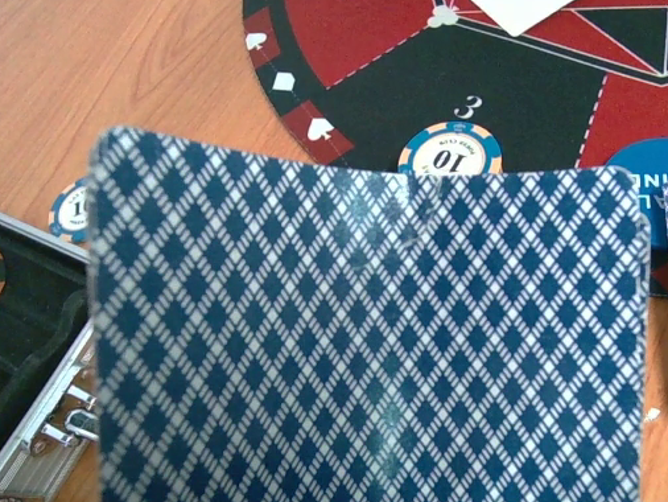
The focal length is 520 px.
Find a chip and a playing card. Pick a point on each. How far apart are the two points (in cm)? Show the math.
Chip: pixel (453, 148), depth ≈ 20.1 cm
Playing card: pixel (518, 5), depth ≈ 25.1 cm
Offset across the image ≈ 9.3 cm
Depth offset = 25.1 − 20.1 = 5.0 cm
Distance = √(offset across the image² + depth offset²) = √(9.3² + 5.0²) = 10.6 cm
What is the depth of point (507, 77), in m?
0.24
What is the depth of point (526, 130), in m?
0.22
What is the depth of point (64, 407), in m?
0.18
